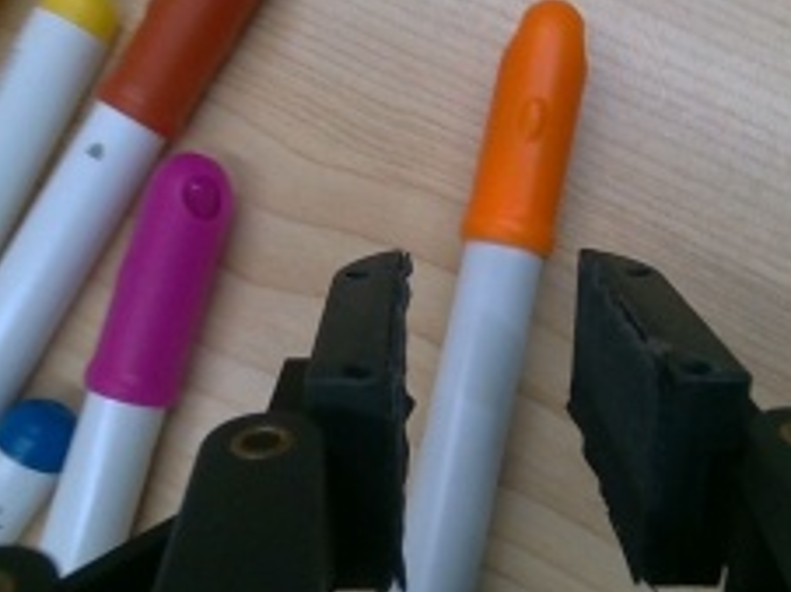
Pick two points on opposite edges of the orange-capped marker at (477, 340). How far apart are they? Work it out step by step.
True size: about 1.4 cm
Edges: (446, 334), (522, 350)
Size in pixels = sqrt((522 - 446)^2 + (350 - 334)^2) = 78 px
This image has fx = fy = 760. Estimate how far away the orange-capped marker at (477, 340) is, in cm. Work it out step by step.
Depth = focal length * true size / size in pixels = 760 * 1.4 / 78 = 13.6 cm
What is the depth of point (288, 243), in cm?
15.1
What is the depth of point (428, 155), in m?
0.151
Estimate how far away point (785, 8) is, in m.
0.147
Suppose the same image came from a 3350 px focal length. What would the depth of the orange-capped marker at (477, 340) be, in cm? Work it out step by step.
Depth = focal length * true size / size in pixels = 3350 * 1.4 / 78 = 60.1 cm
